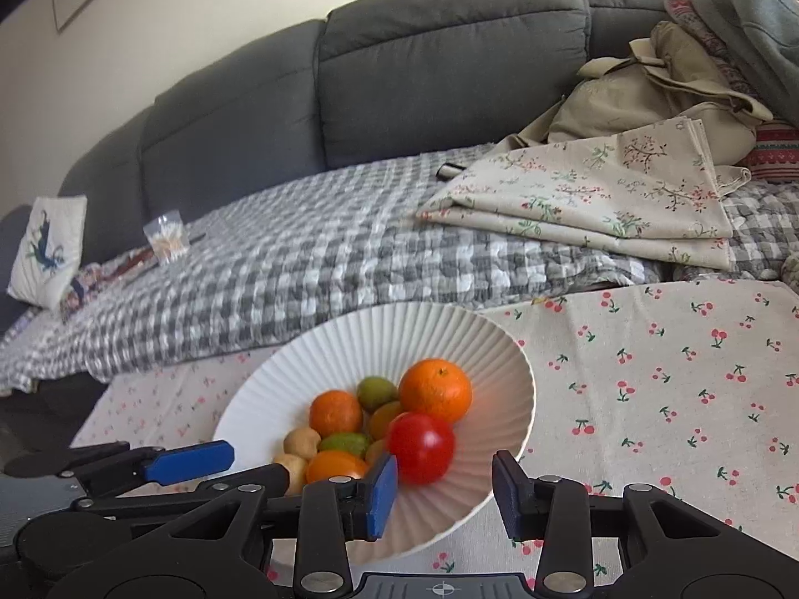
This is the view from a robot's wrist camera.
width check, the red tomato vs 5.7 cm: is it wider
no
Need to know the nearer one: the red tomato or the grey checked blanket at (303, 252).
red tomato
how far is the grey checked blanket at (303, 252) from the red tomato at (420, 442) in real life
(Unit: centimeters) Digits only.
29.7
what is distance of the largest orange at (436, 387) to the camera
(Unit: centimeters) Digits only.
23.2
